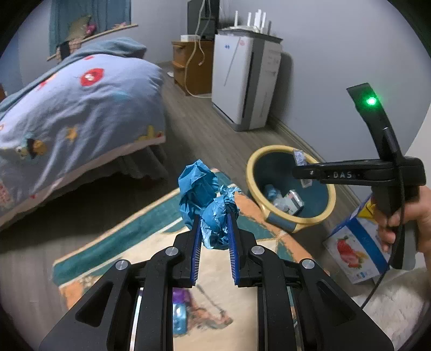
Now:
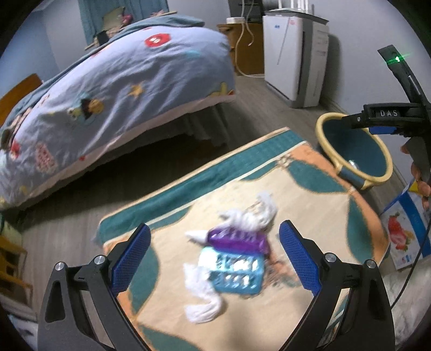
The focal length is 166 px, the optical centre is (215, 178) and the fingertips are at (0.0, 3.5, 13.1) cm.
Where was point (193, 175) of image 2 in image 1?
[121, 227]
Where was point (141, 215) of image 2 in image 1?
[82, 264]
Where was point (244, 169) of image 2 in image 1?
[166, 221]
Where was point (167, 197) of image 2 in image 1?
[100, 249]
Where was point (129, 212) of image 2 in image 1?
[73, 260]
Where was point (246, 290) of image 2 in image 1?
[174, 330]
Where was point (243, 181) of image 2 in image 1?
[164, 234]
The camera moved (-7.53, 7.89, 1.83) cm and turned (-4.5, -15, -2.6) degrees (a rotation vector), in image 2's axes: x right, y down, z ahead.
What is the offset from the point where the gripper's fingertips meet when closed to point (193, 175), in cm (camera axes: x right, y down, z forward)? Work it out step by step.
In image 1: (121, 227)
Lens distortion: too large to triangulate
Estimated depth ≈ 33.5 cm
Right of the camera = (x − centre x) × depth ÷ focal length = (193 − 215) × 33.5 ÷ 166 = -4.4 cm
Down from the camera = (y − centre y) × depth ÷ focal length = (175 − 178) × 33.5 ÷ 166 = -0.6 cm
Offset = (right, down, depth) − fingertips = (-4.4, -0.6, 33.5) − (0.0, 3.5, 13.1) = (-4.4, -4.1, 20.4) cm
Between the fingers? no
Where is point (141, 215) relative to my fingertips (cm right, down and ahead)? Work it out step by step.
In image 1: (82, 264)
Lens distortion: too large to triangulate
Estimated depth ≈ 29.3 cm
Right of the camera ≈ -14.4 cm
Down from the camera ≈ 7.1 cm
Offset = (right, down, depth) − fingertips = (-14.4, 7.1, 29.3) − (0.0, 3.5, 13.1) = (-14.4, 3.6, 16.2) cm
Between the fingers? no
